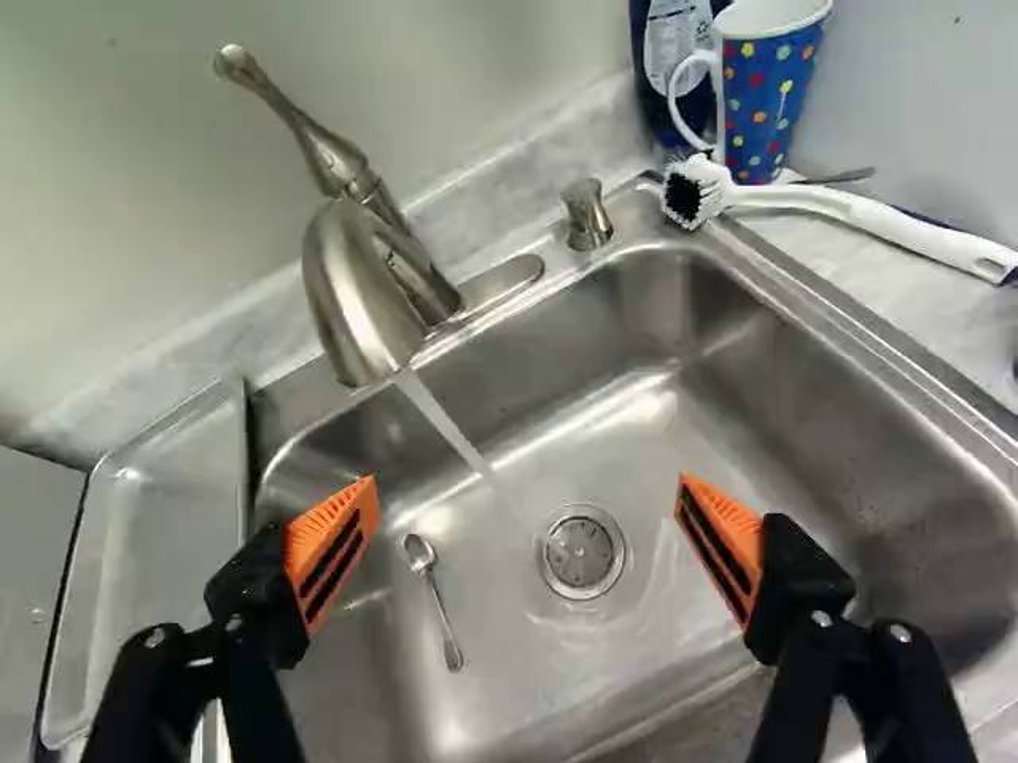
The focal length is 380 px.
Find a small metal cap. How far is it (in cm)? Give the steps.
Location: (586, 220)
Edges: (566, 218), (607, 212)
Size in the image = √((607 − 566)² + (218 − 212)²) = 41 px
True size ≈ 4.4 cm
Distance = focal length × true size / size in the image = 380 × 4.4 / 41 = 40.8 cm
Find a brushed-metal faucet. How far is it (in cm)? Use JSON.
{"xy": [358, 294], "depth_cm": 18.2}
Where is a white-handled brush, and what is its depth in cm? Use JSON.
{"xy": [923, 236], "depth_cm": 29.7}
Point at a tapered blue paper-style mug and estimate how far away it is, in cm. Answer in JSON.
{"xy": [769, 97], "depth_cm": 32.4}
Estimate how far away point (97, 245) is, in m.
0.350
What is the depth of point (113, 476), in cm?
47.6
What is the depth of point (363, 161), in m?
0.304
